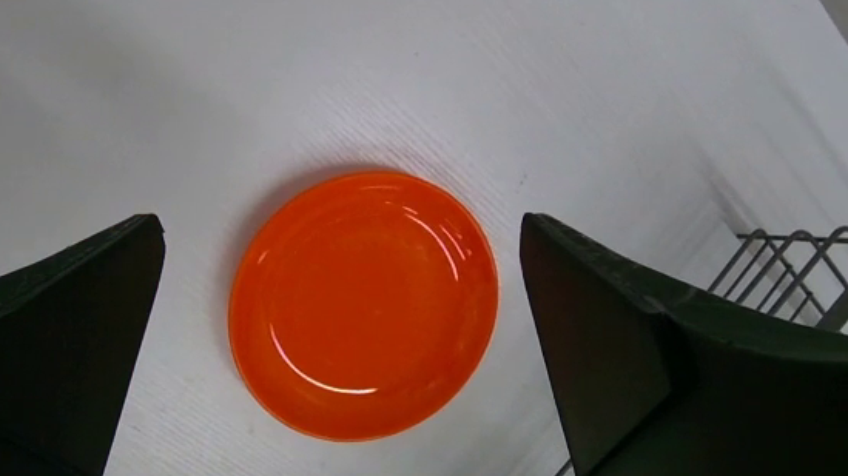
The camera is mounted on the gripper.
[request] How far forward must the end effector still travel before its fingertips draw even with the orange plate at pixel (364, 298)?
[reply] 7.1 cm
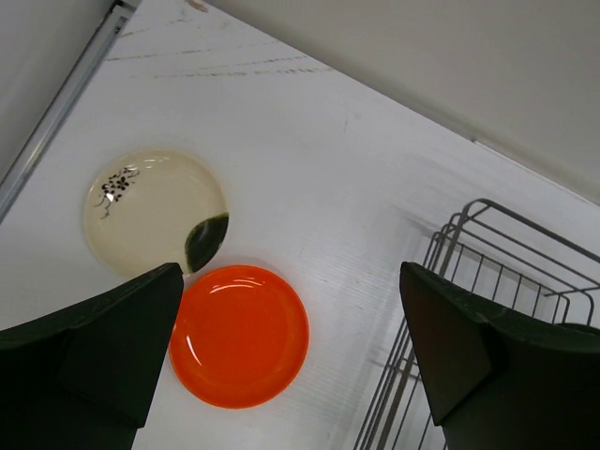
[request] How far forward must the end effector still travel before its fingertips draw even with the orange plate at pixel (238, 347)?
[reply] 7.3 cm
